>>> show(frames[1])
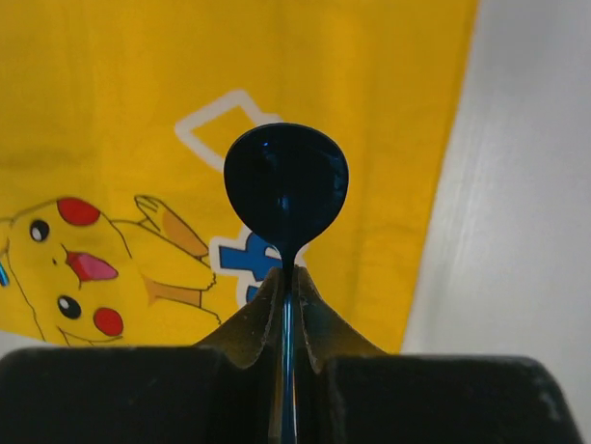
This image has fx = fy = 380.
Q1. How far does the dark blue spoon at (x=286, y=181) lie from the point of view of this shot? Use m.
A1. 0.129 m

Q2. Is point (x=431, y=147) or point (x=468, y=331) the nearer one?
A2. Point (x=431, y=147)

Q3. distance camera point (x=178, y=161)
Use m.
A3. 0.298 m

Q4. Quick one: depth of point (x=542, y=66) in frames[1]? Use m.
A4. 0.225 m

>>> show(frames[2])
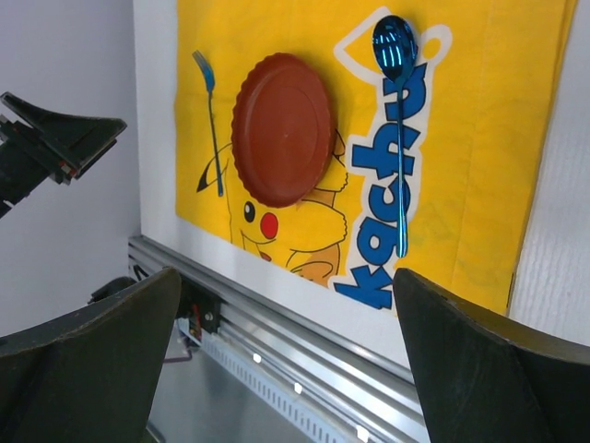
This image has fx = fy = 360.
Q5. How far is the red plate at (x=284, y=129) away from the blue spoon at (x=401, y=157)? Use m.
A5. 0.159 m

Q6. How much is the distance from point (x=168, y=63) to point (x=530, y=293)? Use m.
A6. 0.630 m

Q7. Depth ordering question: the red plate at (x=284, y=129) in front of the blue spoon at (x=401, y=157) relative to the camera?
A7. No

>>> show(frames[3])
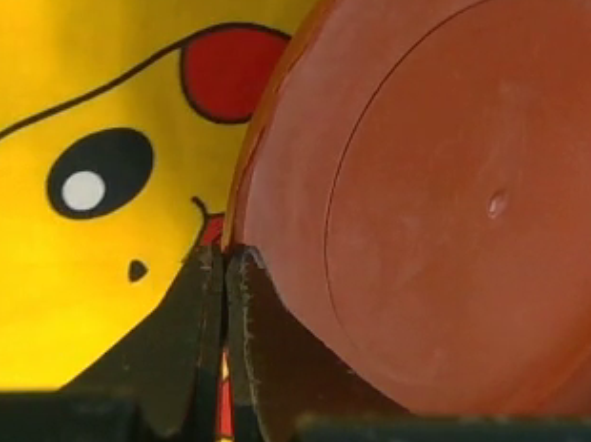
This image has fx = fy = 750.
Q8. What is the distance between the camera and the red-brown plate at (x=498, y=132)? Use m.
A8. 0.190 m

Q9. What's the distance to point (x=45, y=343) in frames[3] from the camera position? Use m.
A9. 0.209 m

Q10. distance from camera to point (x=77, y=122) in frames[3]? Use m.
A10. 0.179 m

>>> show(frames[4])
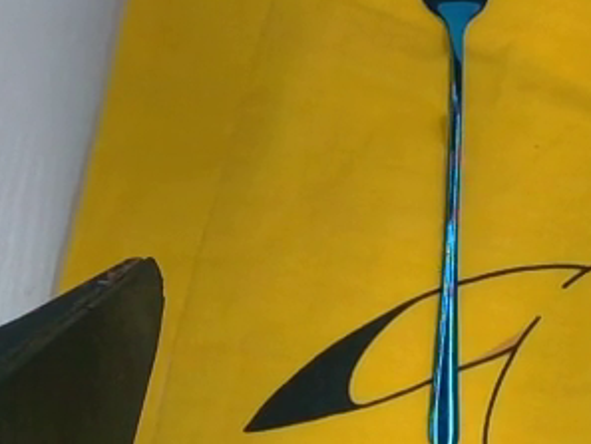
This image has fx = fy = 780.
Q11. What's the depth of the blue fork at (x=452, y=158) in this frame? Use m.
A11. 0.269 m

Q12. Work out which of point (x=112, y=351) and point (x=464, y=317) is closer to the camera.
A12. Point (x=112, y=351)

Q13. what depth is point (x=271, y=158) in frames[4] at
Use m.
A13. 0.267 m

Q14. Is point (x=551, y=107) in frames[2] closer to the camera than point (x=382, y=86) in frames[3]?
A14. No

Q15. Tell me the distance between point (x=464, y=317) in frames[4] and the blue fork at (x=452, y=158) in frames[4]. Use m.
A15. 0.059 m

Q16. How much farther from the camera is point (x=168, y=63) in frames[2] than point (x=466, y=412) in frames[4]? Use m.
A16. 0.338 m

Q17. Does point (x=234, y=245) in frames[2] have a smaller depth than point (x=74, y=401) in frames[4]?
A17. No

